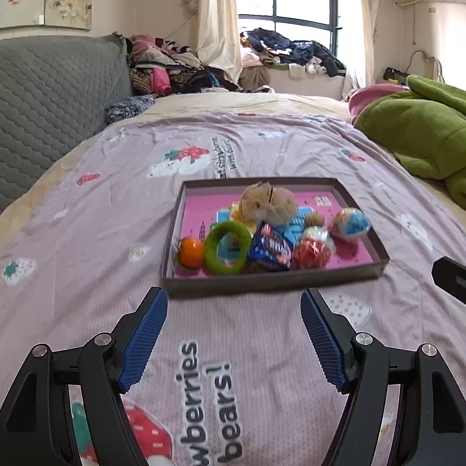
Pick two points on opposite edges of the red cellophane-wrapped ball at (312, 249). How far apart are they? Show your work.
Real size ~ 3.5 cm
Edge pixels: (309, 268), (314, 239)
Apparent size = sqrt((314 - 309)**2 + (268 - 239)**2) = 29 px
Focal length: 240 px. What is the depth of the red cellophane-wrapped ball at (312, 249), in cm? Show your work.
Distance from the camera = focal length * real size / apparent size = 240 * 3.5 / 29 = 29.0 cm
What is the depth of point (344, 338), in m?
0.075
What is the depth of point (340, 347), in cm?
7.1
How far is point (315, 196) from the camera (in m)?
0.436
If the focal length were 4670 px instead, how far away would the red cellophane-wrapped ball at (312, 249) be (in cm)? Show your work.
Distance from the camera = focal length * real size / apparent size = 4670 * 3.5 / 29 = 563.6 cm
